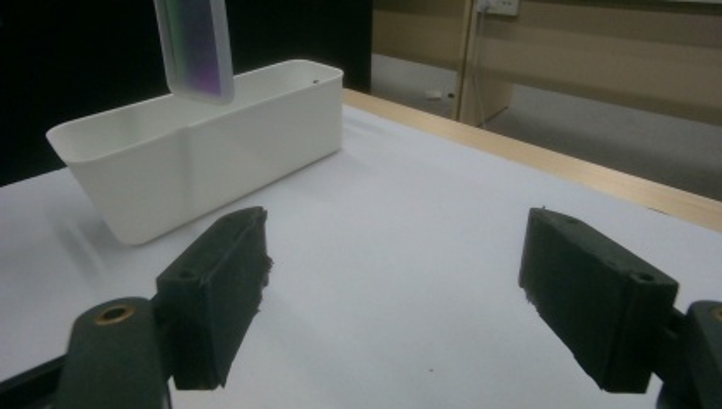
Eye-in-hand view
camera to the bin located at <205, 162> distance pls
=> 335 mm.
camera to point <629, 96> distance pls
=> 1353 mm.
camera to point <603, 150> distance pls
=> 1724 mm.
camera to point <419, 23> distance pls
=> 1707 mm.
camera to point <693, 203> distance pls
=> 388 mm.
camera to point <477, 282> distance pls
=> 291 mm.
